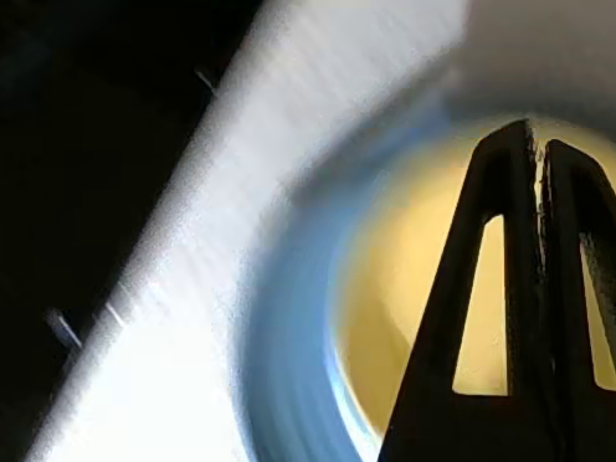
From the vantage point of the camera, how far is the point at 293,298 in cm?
30.5

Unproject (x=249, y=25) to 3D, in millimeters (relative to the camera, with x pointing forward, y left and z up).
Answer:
(308, 21, 77)

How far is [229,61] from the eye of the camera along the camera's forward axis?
0.31m

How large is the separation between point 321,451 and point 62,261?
119mm

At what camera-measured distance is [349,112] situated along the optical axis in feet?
0.99

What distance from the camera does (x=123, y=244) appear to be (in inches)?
12.53

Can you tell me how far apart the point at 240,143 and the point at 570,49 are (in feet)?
0.42

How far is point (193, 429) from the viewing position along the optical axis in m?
0.32

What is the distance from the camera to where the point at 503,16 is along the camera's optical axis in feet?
0.97

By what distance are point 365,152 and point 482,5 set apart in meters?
0.07

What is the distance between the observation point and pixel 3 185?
324 millimetres

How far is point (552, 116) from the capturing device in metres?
0.29

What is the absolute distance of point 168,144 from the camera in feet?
1.03

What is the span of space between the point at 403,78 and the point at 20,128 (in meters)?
0.14

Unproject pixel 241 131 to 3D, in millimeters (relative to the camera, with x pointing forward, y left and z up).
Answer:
(310, 23, 38)

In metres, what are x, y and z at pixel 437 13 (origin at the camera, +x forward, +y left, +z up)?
(0.297, -0.049, 0.082)

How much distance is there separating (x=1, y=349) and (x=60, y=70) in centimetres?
10.7

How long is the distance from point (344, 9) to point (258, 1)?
0.106 ft
